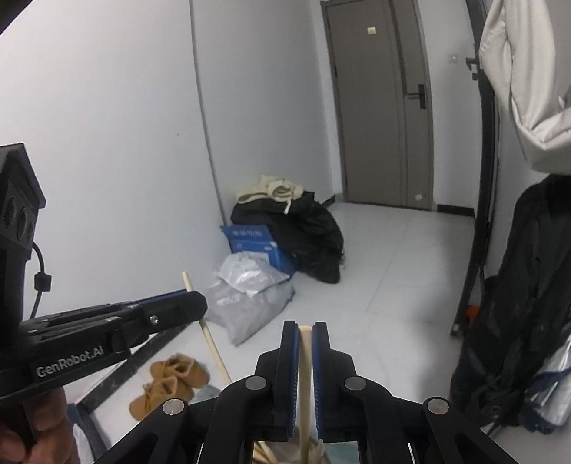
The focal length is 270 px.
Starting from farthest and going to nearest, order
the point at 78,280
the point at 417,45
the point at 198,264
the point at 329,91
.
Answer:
the point at 329,91, the point at 417,45, the point at 198,264, the point at 78,280

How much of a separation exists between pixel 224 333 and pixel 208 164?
31.15 inches

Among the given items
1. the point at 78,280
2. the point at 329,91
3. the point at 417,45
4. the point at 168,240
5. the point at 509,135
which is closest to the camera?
the point at 509,135

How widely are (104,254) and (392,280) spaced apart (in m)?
1.32

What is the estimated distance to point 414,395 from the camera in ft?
2.18

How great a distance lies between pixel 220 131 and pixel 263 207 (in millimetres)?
458

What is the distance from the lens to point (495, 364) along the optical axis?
248 millimetres

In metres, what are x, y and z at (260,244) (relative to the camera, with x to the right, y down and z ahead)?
(-0.122, 0.059, 1.288)

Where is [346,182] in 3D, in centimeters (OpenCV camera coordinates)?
(57.5, -47.9, 247.0)

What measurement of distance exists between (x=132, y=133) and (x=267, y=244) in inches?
31.23

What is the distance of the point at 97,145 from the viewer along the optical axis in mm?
767

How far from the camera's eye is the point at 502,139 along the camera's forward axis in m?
0.67

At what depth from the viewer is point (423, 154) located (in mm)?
1955

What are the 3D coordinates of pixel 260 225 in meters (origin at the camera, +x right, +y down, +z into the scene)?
(-0.112, -0.031, 1.224)

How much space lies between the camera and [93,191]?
0.78m

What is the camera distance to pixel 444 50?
145.8cm

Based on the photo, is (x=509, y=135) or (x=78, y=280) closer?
(x=509, y=135)

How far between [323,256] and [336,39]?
1978 millimetres

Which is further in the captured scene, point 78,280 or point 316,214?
point 316,214

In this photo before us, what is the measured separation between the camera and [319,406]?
0.07 meters

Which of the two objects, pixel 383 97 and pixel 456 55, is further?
pixel 383 97

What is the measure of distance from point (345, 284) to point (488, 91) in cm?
108.0

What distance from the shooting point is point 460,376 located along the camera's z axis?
0.32 m
